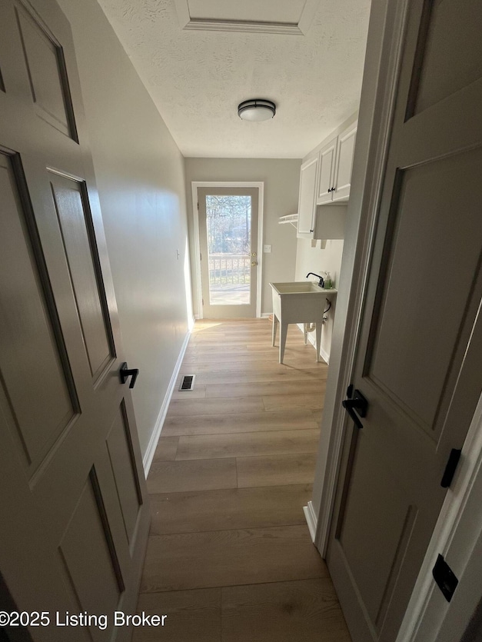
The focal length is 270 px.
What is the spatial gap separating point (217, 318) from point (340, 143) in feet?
10.1

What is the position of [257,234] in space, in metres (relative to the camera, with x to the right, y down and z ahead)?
(0.25, -1.35, 4.14)

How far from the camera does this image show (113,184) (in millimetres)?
1366

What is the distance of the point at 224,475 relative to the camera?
1738mm

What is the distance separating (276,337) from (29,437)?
11.2 feet

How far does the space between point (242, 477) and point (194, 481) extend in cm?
31

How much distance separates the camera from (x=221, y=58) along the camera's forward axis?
1.57 meters

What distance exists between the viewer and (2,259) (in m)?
0.50

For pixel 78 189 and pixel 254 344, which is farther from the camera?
pixel 254 344

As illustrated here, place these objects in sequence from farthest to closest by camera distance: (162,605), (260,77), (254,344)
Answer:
(254,344)
(260,77)
(162,605)

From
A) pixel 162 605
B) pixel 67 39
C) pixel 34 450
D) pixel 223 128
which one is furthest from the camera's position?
pixel 223 128

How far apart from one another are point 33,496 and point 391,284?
0.99 m

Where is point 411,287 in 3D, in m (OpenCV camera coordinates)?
(0.44, -0.09, 0.69)

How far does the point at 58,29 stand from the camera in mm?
708

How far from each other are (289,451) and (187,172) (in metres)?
3.83

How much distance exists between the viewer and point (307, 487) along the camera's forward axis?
1655mm

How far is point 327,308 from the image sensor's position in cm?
309

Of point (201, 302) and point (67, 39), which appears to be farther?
point (201, 302)

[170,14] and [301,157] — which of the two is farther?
[301,157]

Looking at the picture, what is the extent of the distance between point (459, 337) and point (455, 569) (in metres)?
0.45

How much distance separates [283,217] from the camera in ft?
12.6

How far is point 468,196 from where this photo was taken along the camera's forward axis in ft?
1.74

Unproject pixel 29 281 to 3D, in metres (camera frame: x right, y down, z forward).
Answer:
(-0.45, -0.09, 0.57)
